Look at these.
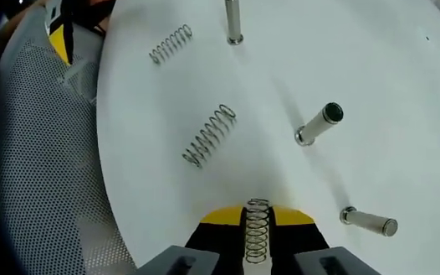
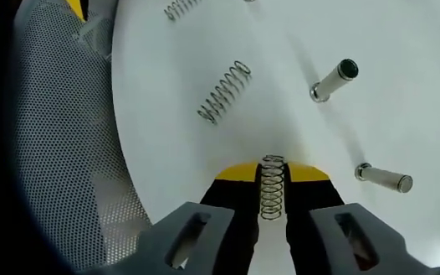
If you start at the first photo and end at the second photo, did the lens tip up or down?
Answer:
Down.
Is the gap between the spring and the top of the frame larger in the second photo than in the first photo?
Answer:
No.
